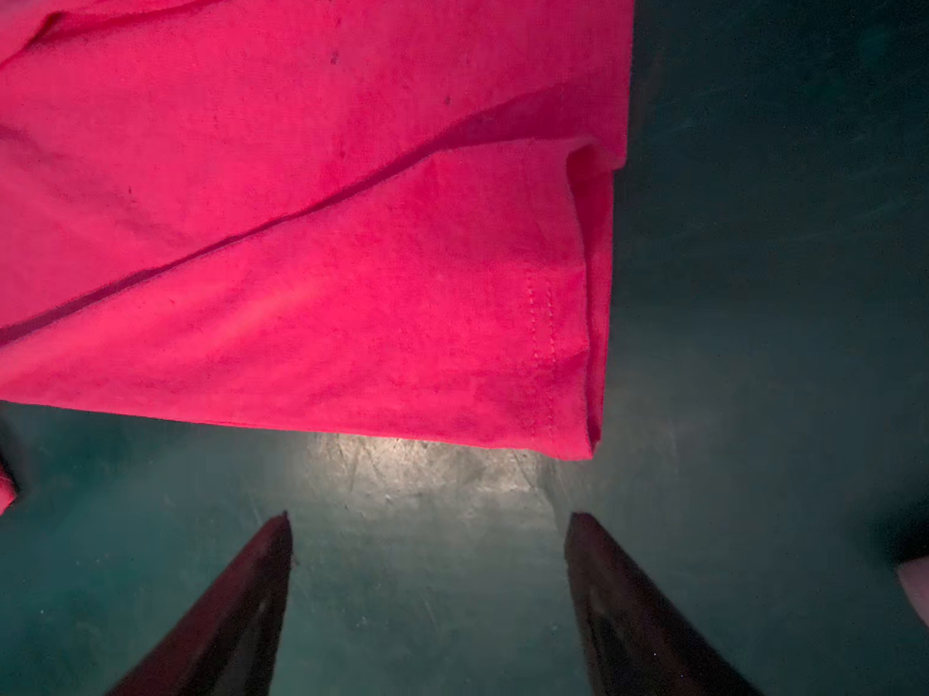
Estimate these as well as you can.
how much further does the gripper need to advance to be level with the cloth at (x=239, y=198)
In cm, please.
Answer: 11.4 centimetres.
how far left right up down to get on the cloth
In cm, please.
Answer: Left by 7.3 centimetres, up by 5.2 centimetres.
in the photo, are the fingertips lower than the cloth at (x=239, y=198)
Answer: Yes.
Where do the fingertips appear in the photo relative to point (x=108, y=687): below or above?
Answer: Above.
